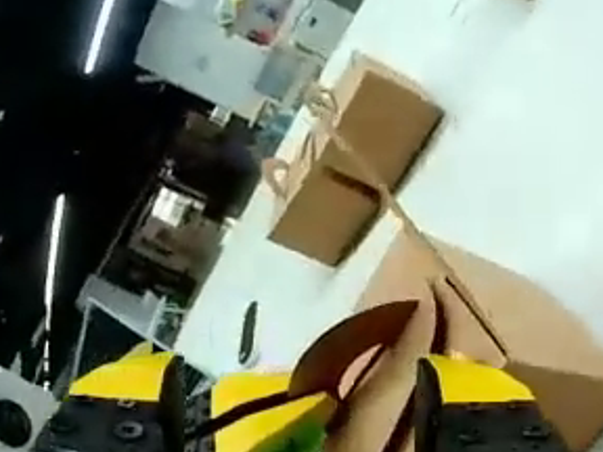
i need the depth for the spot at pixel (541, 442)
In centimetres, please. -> 7.3 centimetres.
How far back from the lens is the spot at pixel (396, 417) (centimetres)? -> 12.7 centimetres.
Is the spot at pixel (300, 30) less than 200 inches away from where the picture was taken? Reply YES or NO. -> YES.
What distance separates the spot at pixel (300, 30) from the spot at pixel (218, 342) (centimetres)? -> 265.2 centimetres.
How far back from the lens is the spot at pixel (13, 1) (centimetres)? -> 206.9 centimetres.
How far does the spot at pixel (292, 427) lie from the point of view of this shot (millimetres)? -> 147 millimetres.
